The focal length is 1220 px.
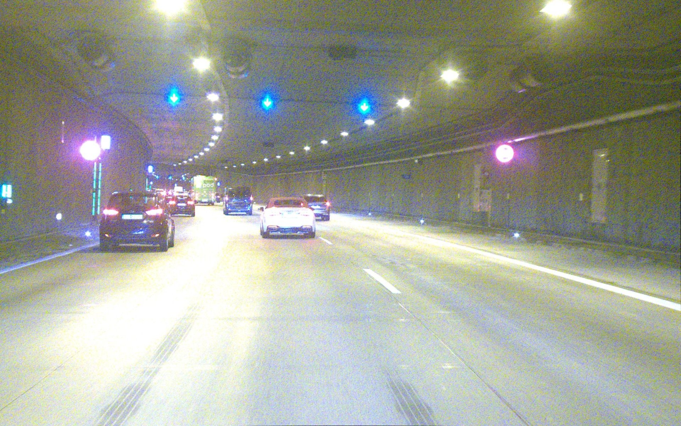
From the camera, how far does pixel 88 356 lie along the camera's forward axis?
11315 millimetres

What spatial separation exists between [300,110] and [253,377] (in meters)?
42.2

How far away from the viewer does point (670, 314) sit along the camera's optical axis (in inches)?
621

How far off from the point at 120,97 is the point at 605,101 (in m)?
20.2

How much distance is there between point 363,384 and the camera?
976cm

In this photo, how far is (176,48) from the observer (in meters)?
37.3

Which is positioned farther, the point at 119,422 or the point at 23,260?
the point at 23,260

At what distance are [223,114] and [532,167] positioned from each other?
16199 millimetres

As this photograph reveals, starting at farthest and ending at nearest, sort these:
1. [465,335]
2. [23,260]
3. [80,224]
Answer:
[80,224], [23,260], [465,335]

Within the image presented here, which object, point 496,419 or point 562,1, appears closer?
point 496,419

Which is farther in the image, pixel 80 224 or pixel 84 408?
pixel 80 224

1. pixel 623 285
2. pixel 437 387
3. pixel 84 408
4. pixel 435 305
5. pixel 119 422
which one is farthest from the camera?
pixel 623 285

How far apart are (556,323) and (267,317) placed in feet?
11.5

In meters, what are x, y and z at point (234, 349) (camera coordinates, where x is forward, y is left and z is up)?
(11.89, 1.01, -1.36)

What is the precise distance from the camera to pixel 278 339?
1272 centimetres

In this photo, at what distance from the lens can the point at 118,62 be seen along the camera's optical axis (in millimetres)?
35098

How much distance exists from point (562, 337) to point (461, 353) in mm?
1935

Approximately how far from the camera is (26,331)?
518 inches

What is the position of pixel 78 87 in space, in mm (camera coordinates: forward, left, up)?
(39119, 8343, 3865)

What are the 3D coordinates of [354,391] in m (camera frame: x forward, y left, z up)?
(9.50, -0.13, -1.42)

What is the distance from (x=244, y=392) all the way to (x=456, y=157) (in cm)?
5183

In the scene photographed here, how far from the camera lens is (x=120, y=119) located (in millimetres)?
54004

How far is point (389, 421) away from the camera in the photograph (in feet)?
26.9
